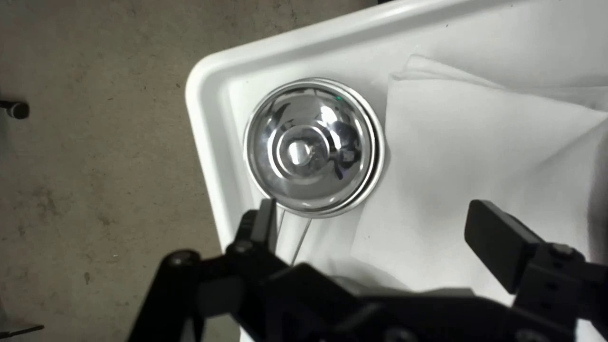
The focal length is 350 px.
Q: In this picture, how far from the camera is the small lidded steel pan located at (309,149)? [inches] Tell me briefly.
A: Close to 9.3in.
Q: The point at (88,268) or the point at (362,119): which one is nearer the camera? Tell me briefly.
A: Should be the point at (362,119).
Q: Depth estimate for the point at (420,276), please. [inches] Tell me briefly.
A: 10.7in from the camera.
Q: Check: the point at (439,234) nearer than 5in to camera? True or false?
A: false
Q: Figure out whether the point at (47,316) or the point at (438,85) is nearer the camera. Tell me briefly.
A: The point at (438,85) is in front.
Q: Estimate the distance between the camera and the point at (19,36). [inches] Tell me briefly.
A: I'd estimate 52.6in.
